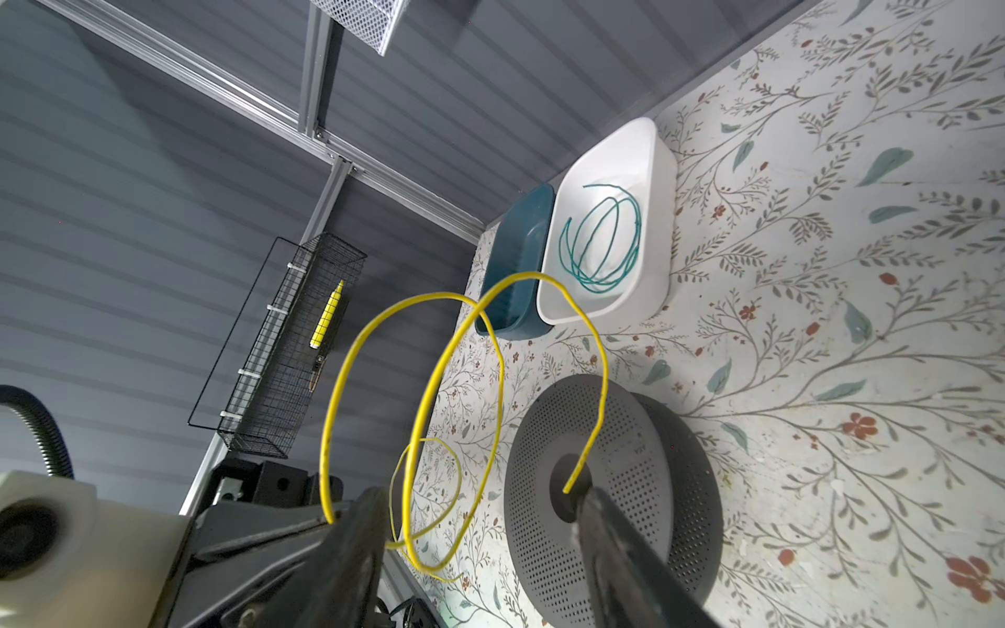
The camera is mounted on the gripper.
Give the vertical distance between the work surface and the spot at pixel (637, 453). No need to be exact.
7 centimeters

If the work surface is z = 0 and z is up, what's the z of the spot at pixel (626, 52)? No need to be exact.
7 centimeters

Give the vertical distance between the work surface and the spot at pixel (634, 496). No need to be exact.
7 centimeters

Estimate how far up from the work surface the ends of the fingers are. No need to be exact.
27 centimeters

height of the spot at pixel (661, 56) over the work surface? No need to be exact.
4 centimeters

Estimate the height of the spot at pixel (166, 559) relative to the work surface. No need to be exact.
34 centimeters

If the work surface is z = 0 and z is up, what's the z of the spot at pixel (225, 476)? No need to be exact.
33 centimeters

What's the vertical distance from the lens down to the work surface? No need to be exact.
32 centimeters

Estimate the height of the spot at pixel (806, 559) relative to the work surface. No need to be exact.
0 centimeters

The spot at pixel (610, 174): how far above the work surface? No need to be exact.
3 centimeters

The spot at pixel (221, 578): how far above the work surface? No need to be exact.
32 centimeters

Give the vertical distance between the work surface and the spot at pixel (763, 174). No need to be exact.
0 centimeters

